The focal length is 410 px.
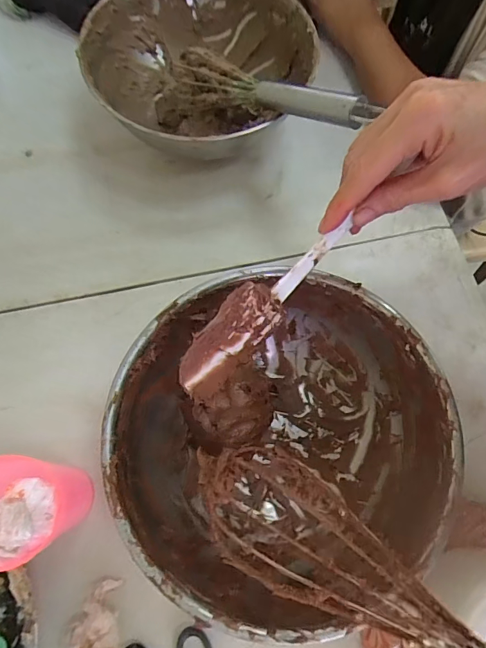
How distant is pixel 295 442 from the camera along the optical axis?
0.389 m

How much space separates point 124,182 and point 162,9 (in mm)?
226

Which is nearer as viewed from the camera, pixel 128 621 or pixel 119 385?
pixel 119 385

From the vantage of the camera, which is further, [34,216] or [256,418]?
[34,216]

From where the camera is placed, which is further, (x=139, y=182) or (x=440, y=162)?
(x=139, y=182)

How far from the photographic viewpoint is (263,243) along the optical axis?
46.1cm

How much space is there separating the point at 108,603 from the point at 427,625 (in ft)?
0.837

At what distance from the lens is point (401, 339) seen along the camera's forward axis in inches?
13.02

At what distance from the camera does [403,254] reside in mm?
458

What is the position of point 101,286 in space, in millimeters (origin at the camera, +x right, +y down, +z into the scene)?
(-148, -39, 432)

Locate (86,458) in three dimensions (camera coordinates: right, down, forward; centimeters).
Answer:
(-14.4, 12.4, 38.2)

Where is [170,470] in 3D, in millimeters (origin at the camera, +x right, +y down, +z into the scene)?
(-61, 123, 348)

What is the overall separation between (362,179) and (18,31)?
62.4 centimetres

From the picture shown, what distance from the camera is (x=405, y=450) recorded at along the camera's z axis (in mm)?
342

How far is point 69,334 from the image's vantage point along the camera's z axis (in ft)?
1.344

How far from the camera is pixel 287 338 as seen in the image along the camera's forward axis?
393 millimetres

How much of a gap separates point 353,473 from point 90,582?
0.242 metres

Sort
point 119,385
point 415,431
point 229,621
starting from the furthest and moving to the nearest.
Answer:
point 415,431 > point 119,385 > point 229,621

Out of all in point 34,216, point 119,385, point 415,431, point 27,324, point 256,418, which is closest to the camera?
point 119,385

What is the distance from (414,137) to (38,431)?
1.251ft

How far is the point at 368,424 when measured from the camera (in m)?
0.375

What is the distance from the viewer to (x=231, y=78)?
0.421 meters

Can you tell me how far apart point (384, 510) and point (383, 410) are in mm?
81
